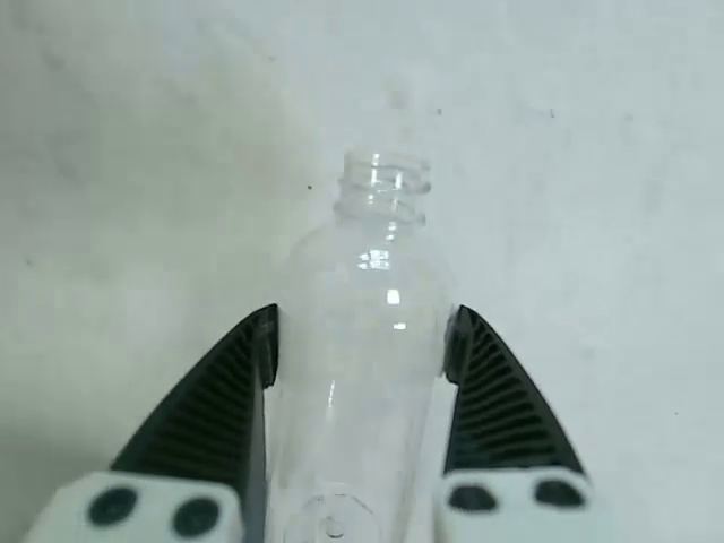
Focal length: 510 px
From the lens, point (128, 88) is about 17 centimetres away.
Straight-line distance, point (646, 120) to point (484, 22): 7 centimetres.
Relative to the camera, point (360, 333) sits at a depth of 15 centimetres.
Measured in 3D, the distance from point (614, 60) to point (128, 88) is 17 centimetres.
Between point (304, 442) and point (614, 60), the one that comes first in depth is point (304, 442).
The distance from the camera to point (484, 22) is 18 centimetres.
